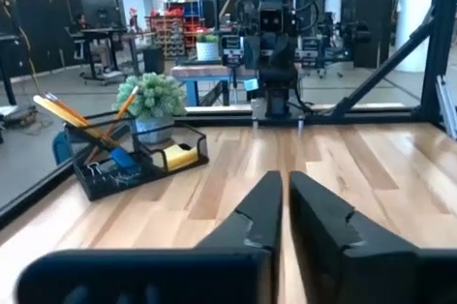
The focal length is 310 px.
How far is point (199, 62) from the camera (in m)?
1.90
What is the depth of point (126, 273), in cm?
3.4
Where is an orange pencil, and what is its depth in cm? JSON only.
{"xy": [134, 94], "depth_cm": 56.6}
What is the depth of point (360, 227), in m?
0.07
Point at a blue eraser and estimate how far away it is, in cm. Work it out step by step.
Position in the image: (120, 155)
Endpoints: (113, 149), (136, 172)
Span in pixels = √((136 − 113)² + (172 − 149)²) = 33 px
Physical span ≈ 5.6 cm
Depth = focal length × physical span / span in pixels = 310 × 5.6 / 33 = 52.6 cm
